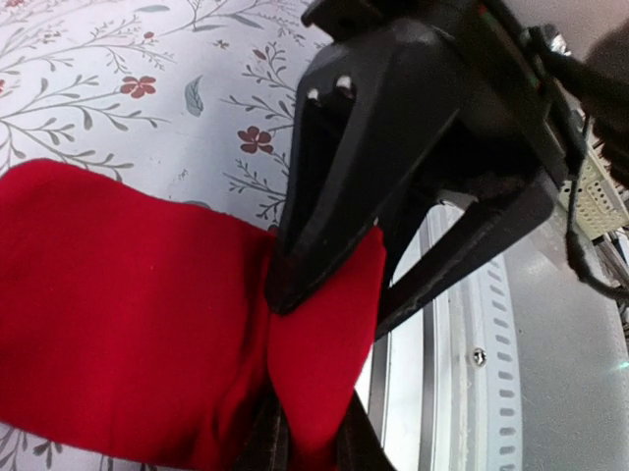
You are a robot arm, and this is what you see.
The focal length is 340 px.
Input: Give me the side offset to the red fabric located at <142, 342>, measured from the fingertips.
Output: 1.9 in left
